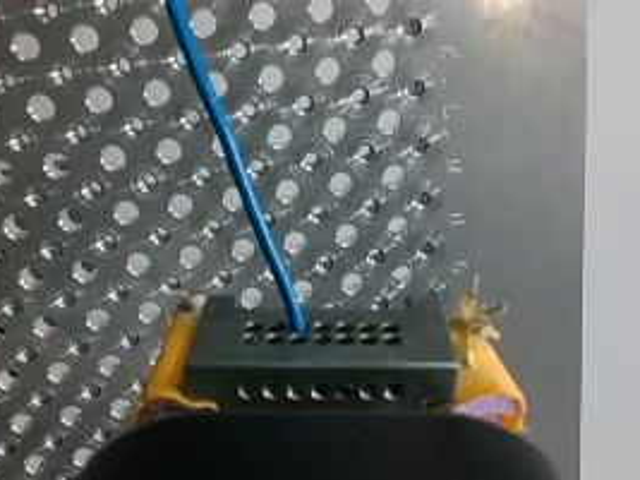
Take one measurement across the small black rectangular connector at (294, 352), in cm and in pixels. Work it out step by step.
Real span: about 4.1 cm
Edge pixels: (190, 352), (451, 352)
Apparent span = 451 - 190 = 261 px
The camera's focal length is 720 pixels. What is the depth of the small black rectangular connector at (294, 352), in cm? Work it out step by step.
Distance = focal length * real span / apparent span = 720 * 4.1 / 261 = 11.3 cm
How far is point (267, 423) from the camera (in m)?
0.087
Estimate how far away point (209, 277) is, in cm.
30.8
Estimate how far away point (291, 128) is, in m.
0.287
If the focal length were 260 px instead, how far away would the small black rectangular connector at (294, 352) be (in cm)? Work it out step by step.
Distance = focal length * real span / apparent span = 260 * 4.1 / 261 = 4.1 cm
